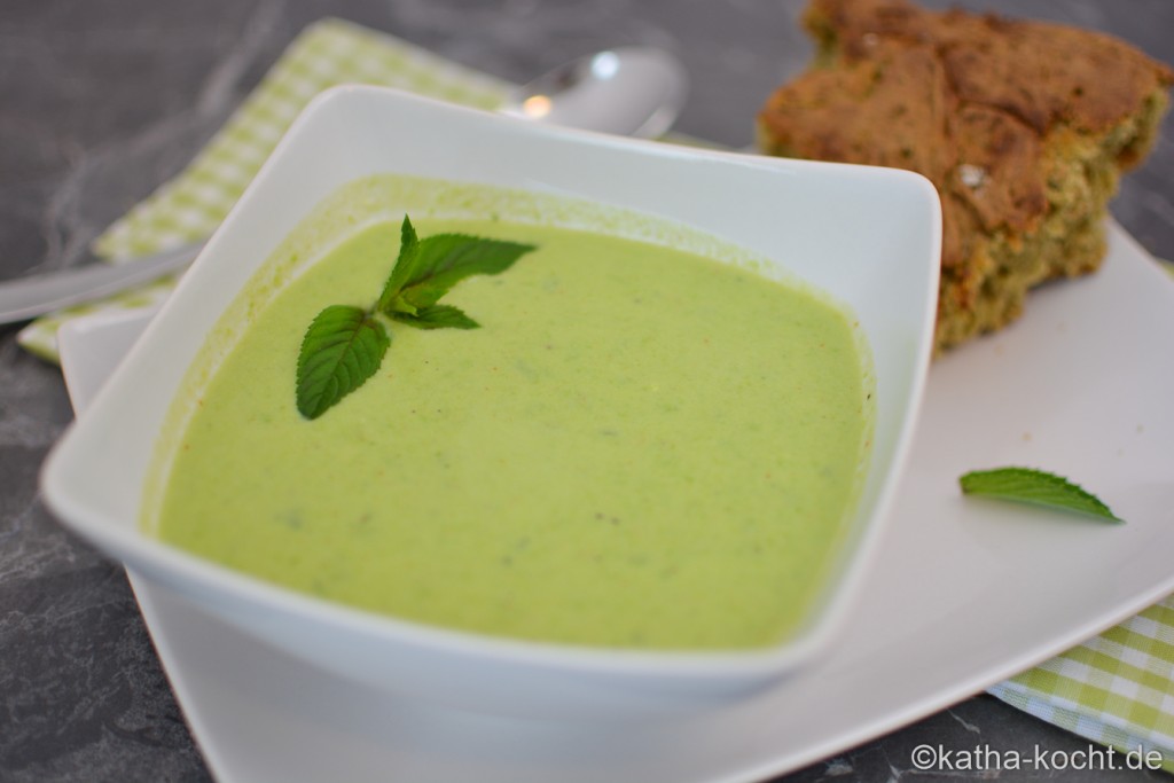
Question: whats closer to the camera the spoon bowl seen at (608, 94) or the spot at (665, 192)
a: the spoon bowl seen at (608, 94)
b: the spot at (665, 192)
Answer: b

Question: Which of the bowl rim and the mint leaf seen at (401, 302) is the camera farther from?
a: the mint leaf
b: the bowl rim
Answer: a

Question: which of the spot at (214, 164) and the spot at (746, 344) does the camera see from farther away
a: the spot at (746, 344)
b: the spot at (214, 164)
Answer: b

